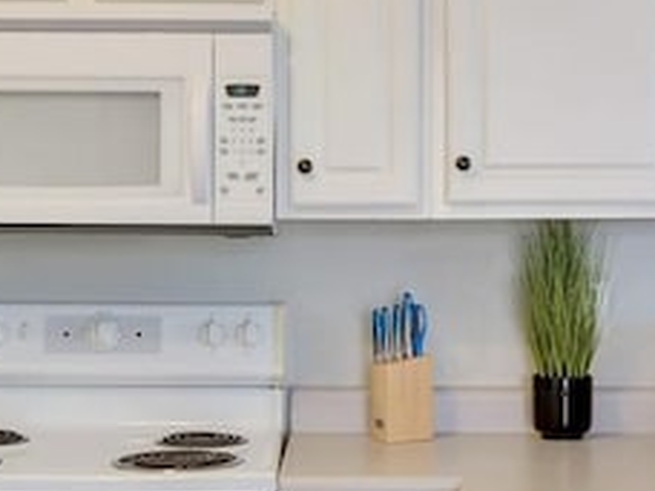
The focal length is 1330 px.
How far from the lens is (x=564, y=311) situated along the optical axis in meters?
2.70

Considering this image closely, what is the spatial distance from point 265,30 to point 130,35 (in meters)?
0.25

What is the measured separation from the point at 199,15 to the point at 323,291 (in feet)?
2.11

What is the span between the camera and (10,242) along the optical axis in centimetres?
273

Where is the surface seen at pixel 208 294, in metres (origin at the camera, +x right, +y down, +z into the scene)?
(-0.25, 0.10, 2.73)

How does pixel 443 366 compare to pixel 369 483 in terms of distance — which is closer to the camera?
pixel 369 483

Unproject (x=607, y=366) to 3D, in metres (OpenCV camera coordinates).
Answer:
(0.58, 0.25, 2.78)

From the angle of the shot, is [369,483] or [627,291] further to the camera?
[627,291]

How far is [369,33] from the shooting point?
8.14ft

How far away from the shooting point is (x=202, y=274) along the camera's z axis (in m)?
2.74

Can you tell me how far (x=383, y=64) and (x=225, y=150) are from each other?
35 cm

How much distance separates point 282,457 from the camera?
2.43 metres

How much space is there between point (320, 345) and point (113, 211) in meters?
0.58

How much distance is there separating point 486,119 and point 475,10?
202 millimetres

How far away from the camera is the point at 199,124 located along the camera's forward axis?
2.38m

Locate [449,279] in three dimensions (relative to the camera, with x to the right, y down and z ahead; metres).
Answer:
(0.25, 0.07, 2.76)

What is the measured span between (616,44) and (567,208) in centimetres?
31

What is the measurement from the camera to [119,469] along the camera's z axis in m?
2.23

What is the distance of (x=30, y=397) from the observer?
8.65ft

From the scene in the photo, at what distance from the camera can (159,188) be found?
240 centimetres
